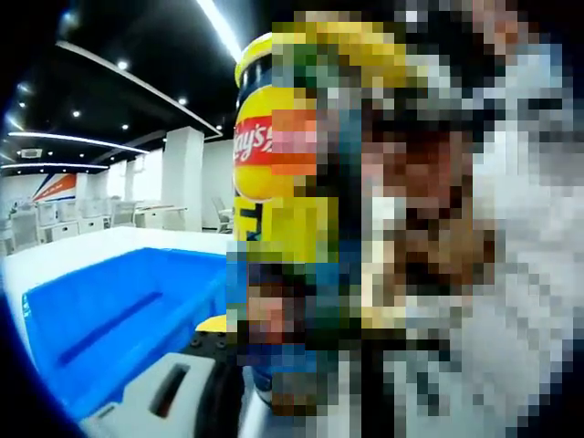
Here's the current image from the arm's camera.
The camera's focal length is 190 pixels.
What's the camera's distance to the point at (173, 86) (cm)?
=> Around 195.1 cm.
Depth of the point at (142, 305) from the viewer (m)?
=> Around 0.174 m.
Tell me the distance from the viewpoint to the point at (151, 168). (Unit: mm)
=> Around 3848 mm.
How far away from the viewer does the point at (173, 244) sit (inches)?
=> Around 20.2 in.
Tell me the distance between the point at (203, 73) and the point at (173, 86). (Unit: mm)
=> Around 554 mm.
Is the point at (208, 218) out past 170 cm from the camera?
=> Yes.
